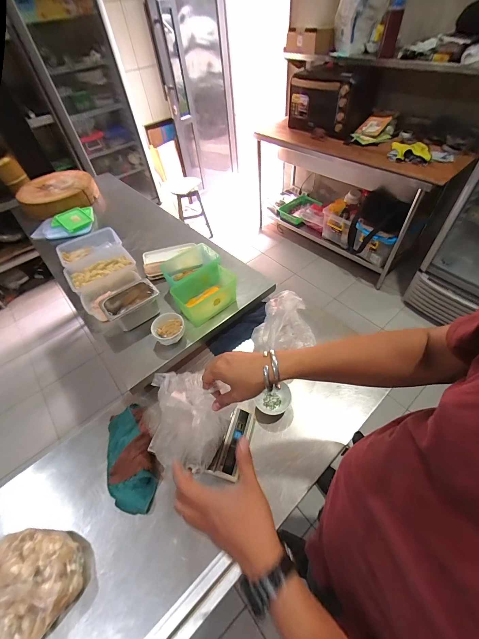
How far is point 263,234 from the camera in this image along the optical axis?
8.017ft

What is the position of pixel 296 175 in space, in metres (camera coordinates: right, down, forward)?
(0.480, -1.219, 2.283)

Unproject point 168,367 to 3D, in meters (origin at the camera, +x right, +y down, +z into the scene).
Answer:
(-0.219, 0.151, 0.836)

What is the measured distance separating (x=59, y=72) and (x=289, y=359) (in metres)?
2.437

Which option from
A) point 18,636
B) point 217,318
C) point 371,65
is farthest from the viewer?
point 371,65

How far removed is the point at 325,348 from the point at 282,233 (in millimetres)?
2092

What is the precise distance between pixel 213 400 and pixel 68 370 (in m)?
1.617

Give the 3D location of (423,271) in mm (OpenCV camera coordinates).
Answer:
(1092, -285, 1595)

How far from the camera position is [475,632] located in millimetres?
182

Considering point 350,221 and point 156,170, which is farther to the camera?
point 156,170

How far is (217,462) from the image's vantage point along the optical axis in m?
0.651

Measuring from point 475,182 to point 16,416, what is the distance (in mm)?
2751

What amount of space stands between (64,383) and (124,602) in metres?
1.367

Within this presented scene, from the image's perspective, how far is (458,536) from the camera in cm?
21.5

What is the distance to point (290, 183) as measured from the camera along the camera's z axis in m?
2.414

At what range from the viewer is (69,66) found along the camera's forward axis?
1729 mm

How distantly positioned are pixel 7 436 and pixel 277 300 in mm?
1728

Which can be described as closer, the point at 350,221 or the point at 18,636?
the point at 18,636

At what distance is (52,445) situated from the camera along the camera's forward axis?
1.472 metres

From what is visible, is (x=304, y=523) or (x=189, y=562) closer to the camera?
(x=189, y=562)

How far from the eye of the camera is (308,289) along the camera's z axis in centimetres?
201.1

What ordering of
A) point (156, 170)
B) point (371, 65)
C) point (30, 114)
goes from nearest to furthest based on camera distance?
1. point (371, 65)
2. point (30, 114)
3. point (156, 170)

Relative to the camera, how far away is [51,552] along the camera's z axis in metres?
0.569
